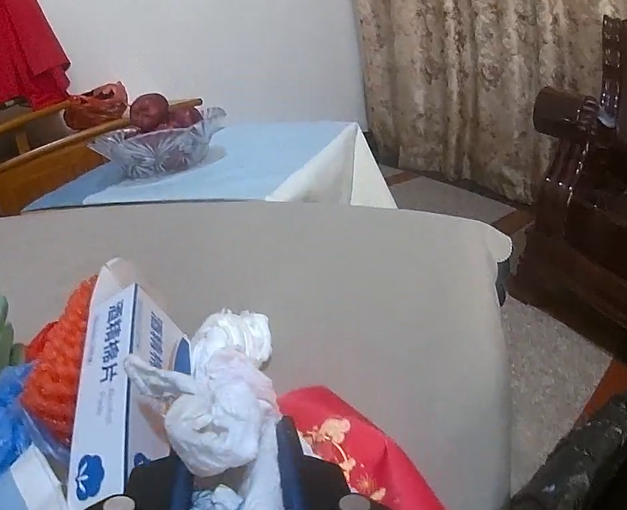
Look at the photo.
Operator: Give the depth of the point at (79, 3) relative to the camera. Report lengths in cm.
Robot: Around 131.2 centimetres
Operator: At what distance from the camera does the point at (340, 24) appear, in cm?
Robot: Around 226.3 centimetres
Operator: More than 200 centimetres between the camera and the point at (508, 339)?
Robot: No
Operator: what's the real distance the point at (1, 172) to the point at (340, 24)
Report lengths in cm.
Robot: Around 207.2 centimetres
